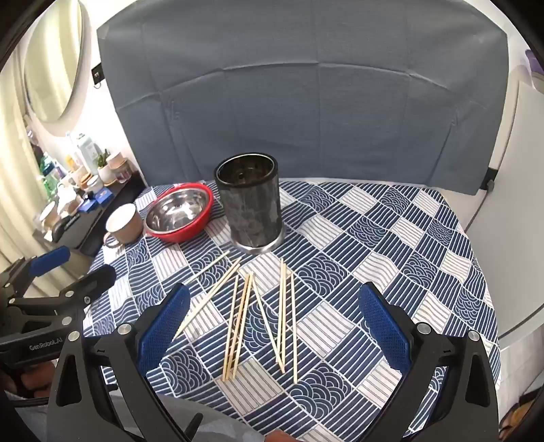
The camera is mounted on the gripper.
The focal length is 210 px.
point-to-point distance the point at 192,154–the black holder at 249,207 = 333 millimeters
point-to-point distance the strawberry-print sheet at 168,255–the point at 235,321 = not in view
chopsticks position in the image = 238,320
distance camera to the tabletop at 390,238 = 397 millimeters
